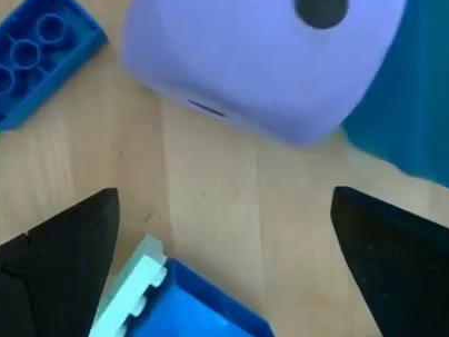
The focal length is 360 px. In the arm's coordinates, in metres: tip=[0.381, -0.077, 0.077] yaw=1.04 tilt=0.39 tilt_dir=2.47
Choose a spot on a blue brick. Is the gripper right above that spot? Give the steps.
Blue brick: at (199, 299)
Where the gripper would land: (201, 180)
Offset right in the picture: about -0.004 m
Offset up in the picture: about -0.049 m
Picture right, in the arm's axes = (cos(yaw), sin(yaw)) = (cos(1.04), sin(1.04)) = (0.506, 0.862)
Picture up, in the arm's axes = (-sin(yaw), cos(yaw)) = (-0.862, 0.506)
Move = offset right * picture right + offset up * picture up = -0.004 * (0.506, 0.862) + (-0.049) * (-0.862, 0.506) = (0.040, -0.028) m
New position = tip + move = (0.381, -0.077) + (0.040, -0.028) = (0.421, -0.105) m
Distance to move = sqrt(0.040^2 + (-0.028)^2) = 0.049 m
Lined up (within 0.02 m)? 0.049 >= 0.02, so no
